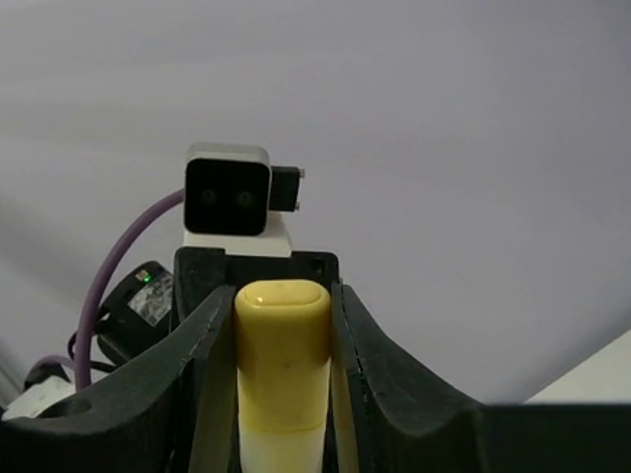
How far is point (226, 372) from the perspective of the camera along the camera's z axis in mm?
117

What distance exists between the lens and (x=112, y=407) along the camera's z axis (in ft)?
0.246

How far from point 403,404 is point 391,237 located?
64.8cm

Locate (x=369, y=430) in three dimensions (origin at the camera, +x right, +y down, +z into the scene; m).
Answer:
(0.006, 0.020, 0.060)

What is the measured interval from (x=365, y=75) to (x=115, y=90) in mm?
315

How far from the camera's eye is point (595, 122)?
2.215 feet

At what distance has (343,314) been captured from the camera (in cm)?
12.1

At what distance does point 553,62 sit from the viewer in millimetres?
667

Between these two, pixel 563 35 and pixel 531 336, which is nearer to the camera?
pixel 563 35

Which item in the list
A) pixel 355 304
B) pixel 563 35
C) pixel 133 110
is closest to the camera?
pixel 355 304

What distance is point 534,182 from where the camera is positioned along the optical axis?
0.693 m

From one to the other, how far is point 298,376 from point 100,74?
67.9 centimetres

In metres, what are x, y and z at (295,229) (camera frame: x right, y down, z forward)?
(-0.025, -0.009, 0.729)

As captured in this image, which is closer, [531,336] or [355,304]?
[355,304]

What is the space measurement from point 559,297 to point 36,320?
0.690m

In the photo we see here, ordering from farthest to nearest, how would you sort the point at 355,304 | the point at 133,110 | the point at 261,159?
1. the point at 133,110
2. the point at 261,159
3. the point at 355,304

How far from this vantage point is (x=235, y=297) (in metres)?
0.136

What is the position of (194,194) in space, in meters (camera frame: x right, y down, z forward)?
(-0.062, -0.021, 0.291)

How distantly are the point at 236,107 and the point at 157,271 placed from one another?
0.412 m

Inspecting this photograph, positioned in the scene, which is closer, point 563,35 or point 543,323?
point 563,35

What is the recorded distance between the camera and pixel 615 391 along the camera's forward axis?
61.1 cm

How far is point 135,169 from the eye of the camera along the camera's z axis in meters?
0.731

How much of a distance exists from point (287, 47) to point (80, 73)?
267mm
